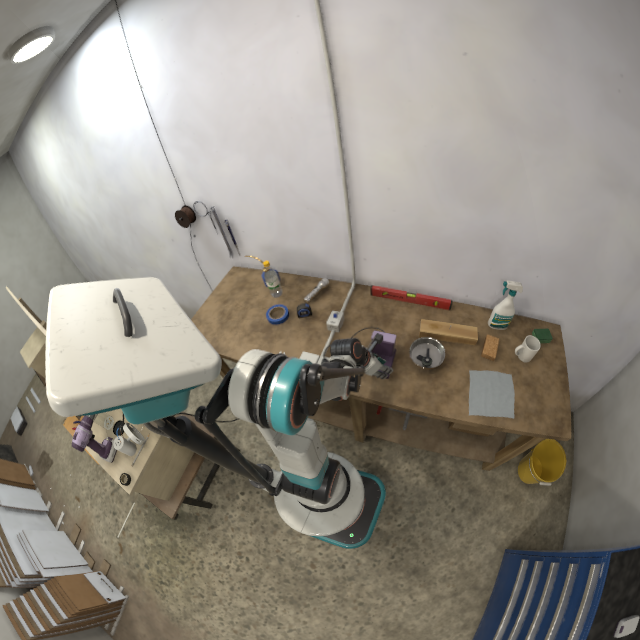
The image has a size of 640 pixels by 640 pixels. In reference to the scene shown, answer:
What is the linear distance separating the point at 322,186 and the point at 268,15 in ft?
2.46

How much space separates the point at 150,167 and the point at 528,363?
2204 millimetres

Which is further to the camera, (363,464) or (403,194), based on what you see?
(363,464)

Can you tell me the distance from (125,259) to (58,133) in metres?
1.41

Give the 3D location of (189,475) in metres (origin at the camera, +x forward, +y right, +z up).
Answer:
(1.146, -0.636, -0.758)

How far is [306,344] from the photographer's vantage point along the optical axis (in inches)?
49.51

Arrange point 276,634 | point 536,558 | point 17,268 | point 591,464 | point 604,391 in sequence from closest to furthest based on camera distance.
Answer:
point 536,558 < point 276,634 < point 591,464 < point 604,391 < point 17,268

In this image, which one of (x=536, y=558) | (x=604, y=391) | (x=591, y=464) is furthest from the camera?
(x=604, y=391)

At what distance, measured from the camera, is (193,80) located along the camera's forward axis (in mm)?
828

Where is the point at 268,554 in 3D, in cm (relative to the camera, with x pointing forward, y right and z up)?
(133.2, -32.0, -145.8)

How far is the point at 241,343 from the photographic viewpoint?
1.32 meters

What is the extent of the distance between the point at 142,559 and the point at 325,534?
5.972 ft

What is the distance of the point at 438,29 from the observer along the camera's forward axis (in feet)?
1.54

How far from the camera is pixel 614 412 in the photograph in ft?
3.31

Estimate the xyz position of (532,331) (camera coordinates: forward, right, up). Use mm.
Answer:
(1094, 1010, -55)

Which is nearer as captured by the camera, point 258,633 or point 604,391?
point 258,633

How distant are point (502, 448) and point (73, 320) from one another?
193.3cm

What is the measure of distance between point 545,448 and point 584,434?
0.40 m

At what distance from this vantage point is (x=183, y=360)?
0.915 ft

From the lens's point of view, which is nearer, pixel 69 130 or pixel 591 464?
pixel 591 464

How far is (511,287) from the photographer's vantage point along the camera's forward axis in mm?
961

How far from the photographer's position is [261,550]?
1.35 metres

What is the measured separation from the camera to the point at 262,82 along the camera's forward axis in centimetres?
79.4
